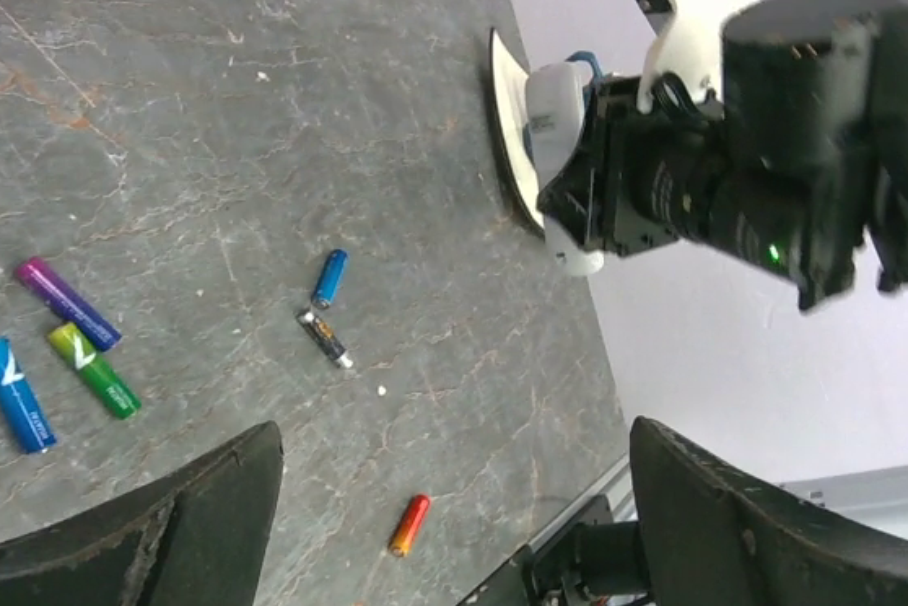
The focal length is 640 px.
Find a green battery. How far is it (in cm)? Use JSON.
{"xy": [69, 339], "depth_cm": 24.0}
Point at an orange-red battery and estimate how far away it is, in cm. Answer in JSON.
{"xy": [401, 543], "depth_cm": 37.9}
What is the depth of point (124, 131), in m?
0.291
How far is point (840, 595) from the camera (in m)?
0.070
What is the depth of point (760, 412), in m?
0.769
